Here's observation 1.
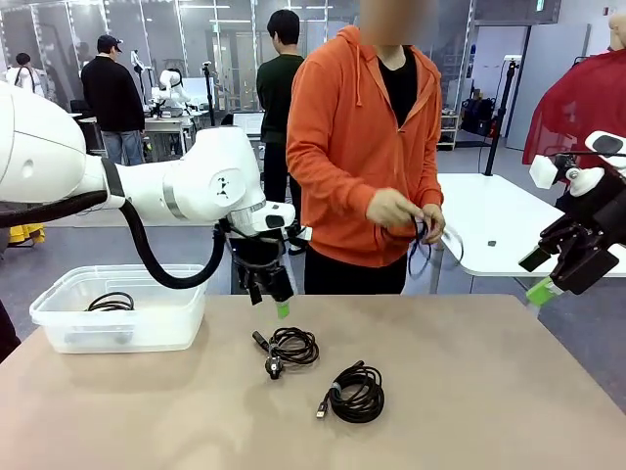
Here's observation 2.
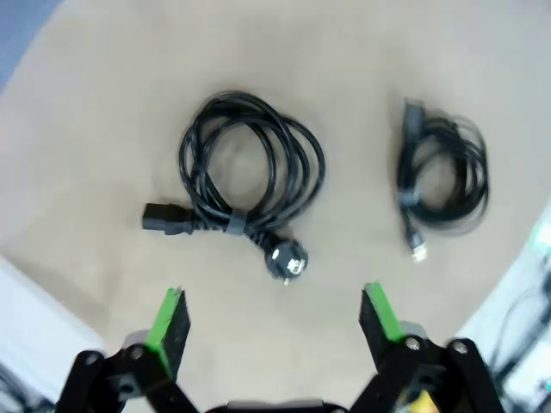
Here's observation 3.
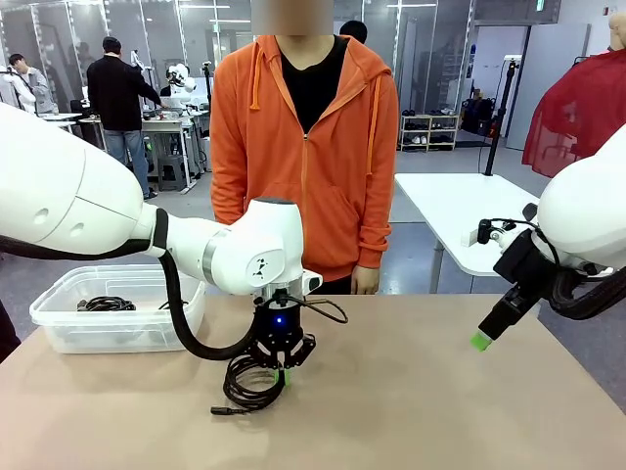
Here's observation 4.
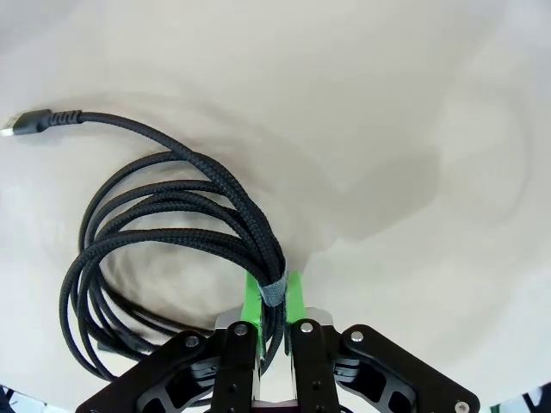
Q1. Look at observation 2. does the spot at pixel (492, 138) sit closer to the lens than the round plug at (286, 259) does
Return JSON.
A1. {"result": false}

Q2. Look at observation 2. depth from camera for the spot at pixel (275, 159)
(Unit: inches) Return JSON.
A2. {"result_in": 10.0}

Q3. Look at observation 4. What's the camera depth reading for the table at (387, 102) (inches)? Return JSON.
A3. {"result_in": 5.0}

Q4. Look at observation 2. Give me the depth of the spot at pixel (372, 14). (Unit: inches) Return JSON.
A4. {"result_in": 9.4}

